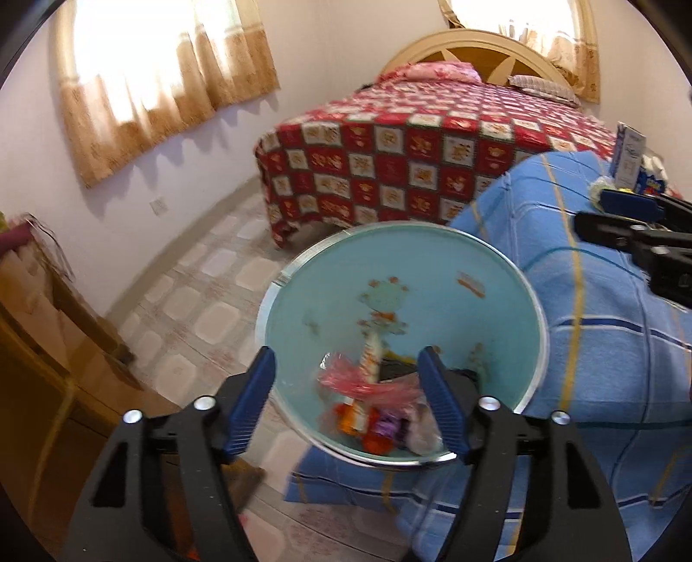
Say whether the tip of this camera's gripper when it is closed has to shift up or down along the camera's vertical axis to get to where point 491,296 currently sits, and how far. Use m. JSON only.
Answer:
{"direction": "up", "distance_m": 0.023}

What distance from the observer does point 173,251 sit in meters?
1.382

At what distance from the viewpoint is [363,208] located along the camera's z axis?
905 millimetres

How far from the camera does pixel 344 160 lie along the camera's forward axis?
2.605 ft

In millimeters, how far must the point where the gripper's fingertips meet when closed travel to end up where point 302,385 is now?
130

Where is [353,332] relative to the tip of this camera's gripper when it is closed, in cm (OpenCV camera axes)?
(1.0, 2.7, 21.2)

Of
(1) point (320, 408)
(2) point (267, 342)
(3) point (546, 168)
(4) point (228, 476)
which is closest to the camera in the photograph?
(2) point (267, 342)

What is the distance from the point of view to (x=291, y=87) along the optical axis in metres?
1.818

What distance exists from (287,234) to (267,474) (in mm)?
991

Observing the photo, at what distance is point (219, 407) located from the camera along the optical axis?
67 mm

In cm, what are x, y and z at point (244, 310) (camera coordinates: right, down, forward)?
(-42.3, 10.9, 105.0)

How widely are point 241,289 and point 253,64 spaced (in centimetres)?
161.7

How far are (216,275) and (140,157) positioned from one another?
2.706ft

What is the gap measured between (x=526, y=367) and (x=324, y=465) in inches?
11.93

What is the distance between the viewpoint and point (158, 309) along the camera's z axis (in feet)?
3.747

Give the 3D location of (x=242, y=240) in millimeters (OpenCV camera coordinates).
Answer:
(-586, -251, 1419)

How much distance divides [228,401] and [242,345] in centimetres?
95.2

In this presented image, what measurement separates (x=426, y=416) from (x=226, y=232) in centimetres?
157.1

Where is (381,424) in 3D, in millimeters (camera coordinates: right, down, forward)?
(41, 164, 279)

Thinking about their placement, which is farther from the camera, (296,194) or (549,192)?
(296,194)

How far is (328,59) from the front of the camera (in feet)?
6.728

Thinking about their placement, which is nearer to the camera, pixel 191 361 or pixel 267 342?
pixel 267 342

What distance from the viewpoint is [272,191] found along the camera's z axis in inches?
39.69

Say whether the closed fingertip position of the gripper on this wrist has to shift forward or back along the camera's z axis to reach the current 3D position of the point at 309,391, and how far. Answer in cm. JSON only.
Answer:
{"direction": "forward", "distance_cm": 12.2}

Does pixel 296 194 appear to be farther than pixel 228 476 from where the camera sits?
Yes

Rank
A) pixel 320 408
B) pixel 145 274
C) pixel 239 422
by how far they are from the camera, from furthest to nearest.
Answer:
pixel 145 274 > pixel 320 408 > pixel 239 422

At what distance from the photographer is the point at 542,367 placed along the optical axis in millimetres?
132
